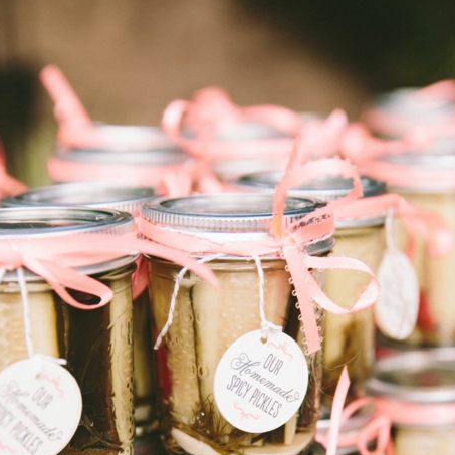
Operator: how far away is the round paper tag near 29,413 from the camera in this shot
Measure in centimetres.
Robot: about 47 cm
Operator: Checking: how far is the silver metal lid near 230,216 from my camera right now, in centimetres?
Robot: about 50 cm
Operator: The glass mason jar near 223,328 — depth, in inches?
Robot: about 20 in
